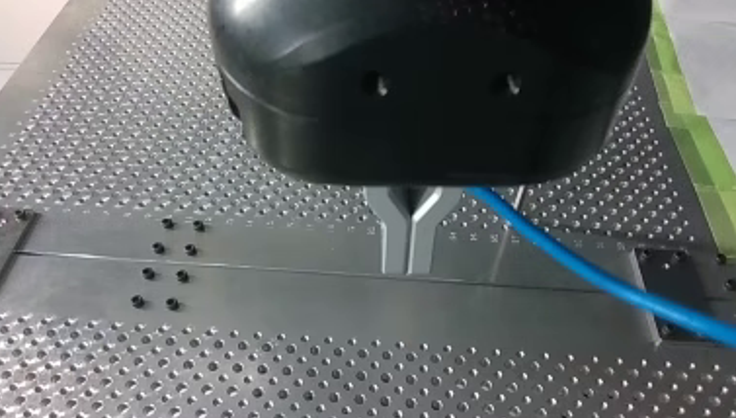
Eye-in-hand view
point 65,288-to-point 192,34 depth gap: 0.280 meters
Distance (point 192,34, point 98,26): 0.128 meters
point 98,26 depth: 0.807 meters
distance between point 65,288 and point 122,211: 0.095 meters
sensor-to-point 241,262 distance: 0.546 meters
